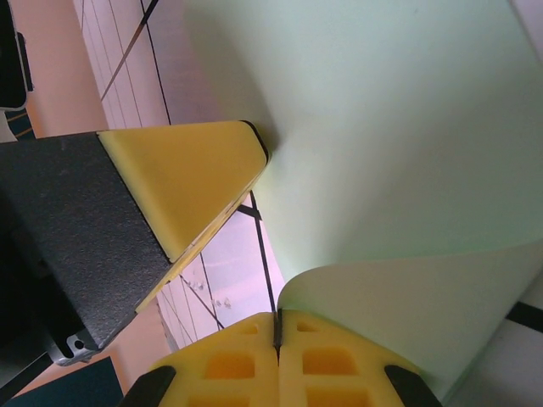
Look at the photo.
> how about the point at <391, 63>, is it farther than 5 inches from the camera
no
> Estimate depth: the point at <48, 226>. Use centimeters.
8 centimeters
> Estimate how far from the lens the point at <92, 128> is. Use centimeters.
56 centimeters
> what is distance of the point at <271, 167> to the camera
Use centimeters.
11 centimeters
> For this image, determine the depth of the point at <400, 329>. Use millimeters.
70 millimeters
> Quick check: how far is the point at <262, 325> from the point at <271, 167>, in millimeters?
51 millimeters
